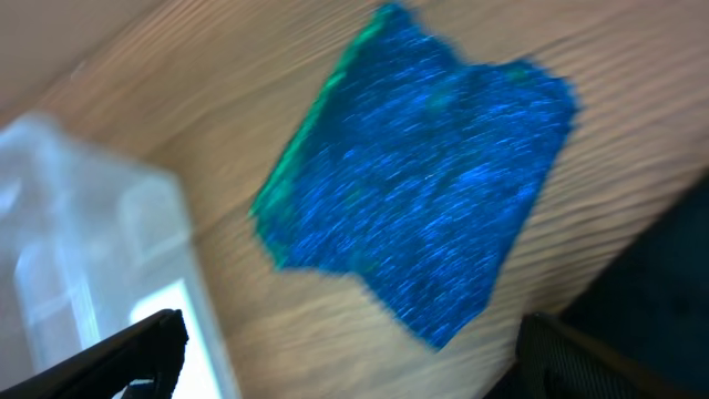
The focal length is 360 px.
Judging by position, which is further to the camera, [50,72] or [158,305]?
[50,72]

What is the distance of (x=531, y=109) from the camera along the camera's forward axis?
0.255 meters

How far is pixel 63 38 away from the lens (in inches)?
16.30

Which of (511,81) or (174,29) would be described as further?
(174,29)

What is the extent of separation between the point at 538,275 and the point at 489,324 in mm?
54

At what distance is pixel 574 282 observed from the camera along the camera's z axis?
0.267 m

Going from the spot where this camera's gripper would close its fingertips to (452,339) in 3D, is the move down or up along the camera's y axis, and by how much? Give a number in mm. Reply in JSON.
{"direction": "down", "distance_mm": 79}

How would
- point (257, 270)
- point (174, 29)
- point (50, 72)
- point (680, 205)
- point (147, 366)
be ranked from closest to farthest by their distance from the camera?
1. point (147, 366)
2. point (680, 205)
3. point (257, 270)
4. point (174, 29)
5. point (50, 72)

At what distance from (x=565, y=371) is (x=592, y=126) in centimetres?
25.9

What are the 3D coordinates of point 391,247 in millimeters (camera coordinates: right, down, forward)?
(31, 39, 280)

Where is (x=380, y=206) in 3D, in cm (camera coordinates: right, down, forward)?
(2.2, 0.7, 27.7)

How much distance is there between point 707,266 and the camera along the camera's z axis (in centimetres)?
22.5

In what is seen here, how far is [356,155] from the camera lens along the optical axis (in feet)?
0.922

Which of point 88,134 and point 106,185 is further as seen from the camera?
point 88,134

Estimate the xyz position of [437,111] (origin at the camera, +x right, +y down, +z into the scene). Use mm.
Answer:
(63, -64, 265)

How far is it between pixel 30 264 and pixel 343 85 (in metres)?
0.432

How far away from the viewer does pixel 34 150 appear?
448mm

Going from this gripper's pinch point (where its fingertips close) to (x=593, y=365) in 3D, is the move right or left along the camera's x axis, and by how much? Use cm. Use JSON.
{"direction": "right", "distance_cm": 4.6}

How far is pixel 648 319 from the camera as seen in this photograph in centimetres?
23.6

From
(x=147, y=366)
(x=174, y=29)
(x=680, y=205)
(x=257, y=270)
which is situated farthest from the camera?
(x=174, y=29)

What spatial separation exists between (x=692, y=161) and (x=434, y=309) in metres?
0.213

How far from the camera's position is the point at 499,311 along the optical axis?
28.0 cm

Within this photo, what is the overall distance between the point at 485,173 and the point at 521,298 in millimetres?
103

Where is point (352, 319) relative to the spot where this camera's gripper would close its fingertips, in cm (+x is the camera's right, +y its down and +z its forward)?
(0.2, 7.1, 21.8)

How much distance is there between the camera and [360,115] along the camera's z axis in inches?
11.05

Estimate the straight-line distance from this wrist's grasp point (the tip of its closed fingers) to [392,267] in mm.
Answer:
192

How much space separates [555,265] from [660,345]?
75mm
